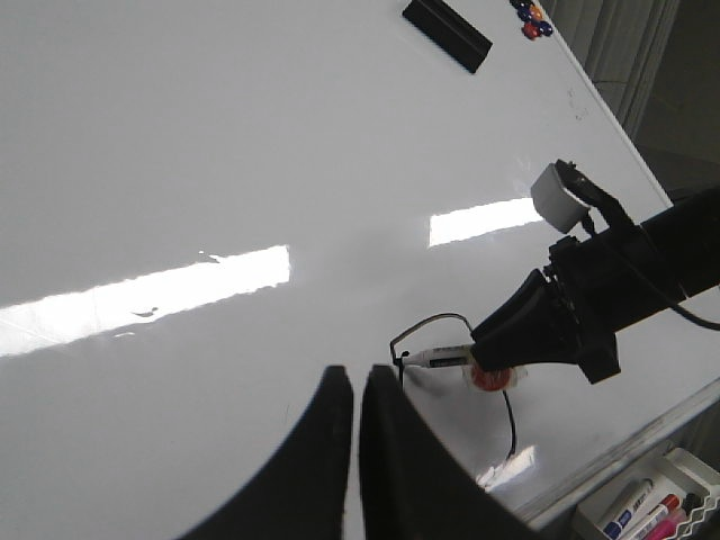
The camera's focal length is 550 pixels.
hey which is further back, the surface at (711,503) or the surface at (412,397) surface at (711,503)
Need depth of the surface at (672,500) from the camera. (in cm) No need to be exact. 70
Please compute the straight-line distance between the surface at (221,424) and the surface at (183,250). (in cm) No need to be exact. 12
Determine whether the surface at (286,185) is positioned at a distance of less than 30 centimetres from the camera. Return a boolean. false
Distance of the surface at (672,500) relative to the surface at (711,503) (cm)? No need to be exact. 5
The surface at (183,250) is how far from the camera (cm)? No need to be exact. 39
